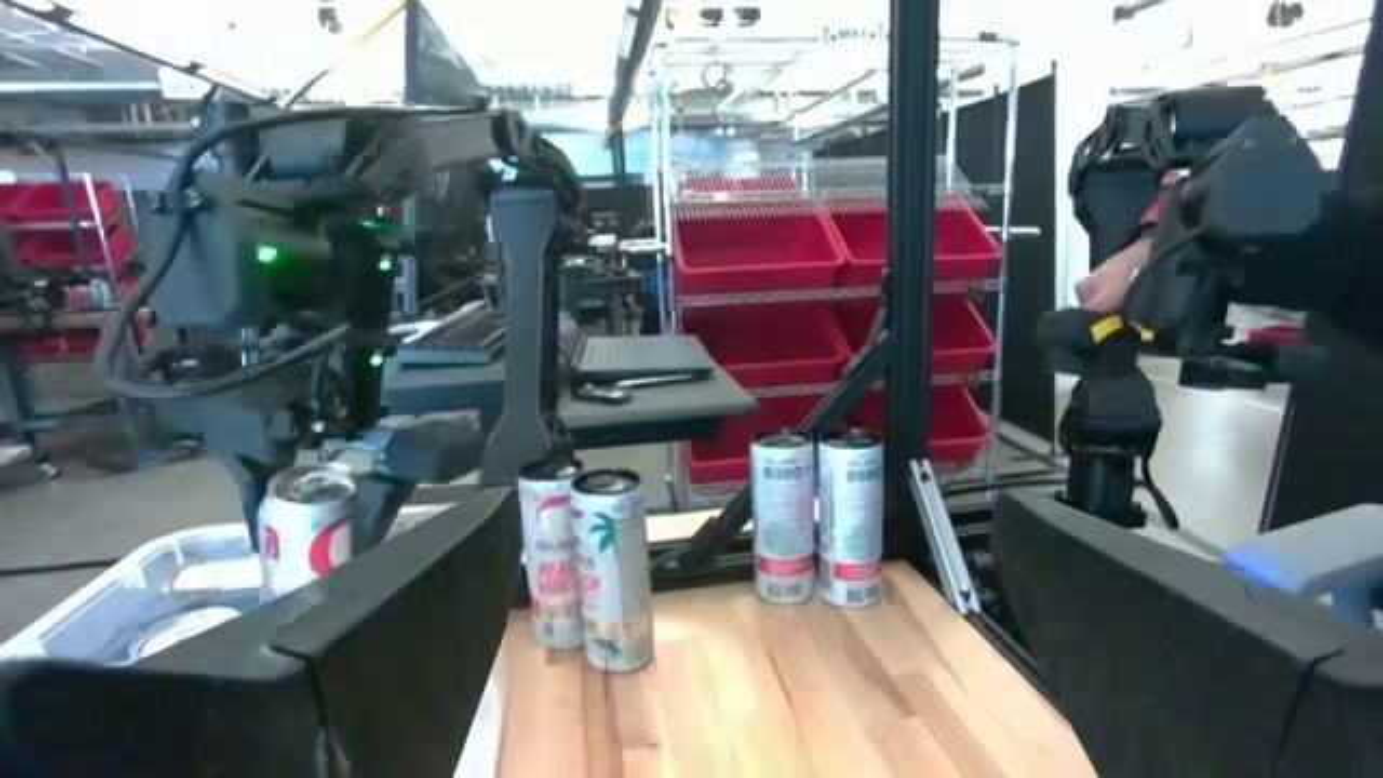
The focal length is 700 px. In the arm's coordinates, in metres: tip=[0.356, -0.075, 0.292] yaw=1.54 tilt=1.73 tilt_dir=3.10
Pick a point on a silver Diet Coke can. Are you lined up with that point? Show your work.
Silver Diet Coke can: at (310, 500)
Going straight down, the gripper lands: below the image
Error right in the image ≈ -0.226 m
Error up in the image ≈ 0.259 m
Image right, in the arm's axes = (cos(yaw), sin(yaw)) = (cos(1.54), sin(1.54)) = (0.031, 1.000)
Image up, in the arm's axes = (-sin(yaw), cos(yaw)) = (-1.000, 0.031)
Move = error right · image right + error up · image up = -0.226 · (0.031, 1.000) + 0.259 · (-1.000, 0.031) = (-0.266, -0.218) m
Goal = tip + move = (0.356, -0.075) + (-0.266, -0.218) = (0.090, -0.293) m
Length of the move = √((-0.266)² + (-0.218)²) = 0.344 m
Lined up (within 0.02 m)? 0.344 ≥ 0.02, so no
